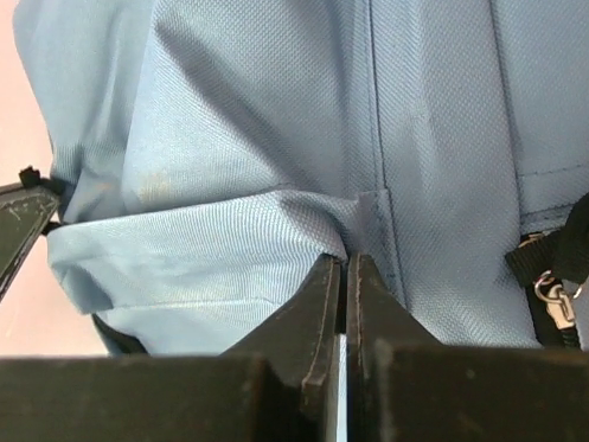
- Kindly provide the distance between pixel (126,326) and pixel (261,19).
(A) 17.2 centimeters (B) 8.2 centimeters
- (A)
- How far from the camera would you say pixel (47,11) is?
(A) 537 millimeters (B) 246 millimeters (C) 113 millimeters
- (B)
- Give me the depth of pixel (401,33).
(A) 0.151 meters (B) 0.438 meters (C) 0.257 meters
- (A)
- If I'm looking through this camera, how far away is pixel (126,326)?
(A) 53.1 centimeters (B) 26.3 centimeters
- (B)
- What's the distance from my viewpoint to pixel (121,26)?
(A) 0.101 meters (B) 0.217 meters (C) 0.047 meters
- (B)
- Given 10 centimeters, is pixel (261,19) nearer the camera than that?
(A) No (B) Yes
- (A)
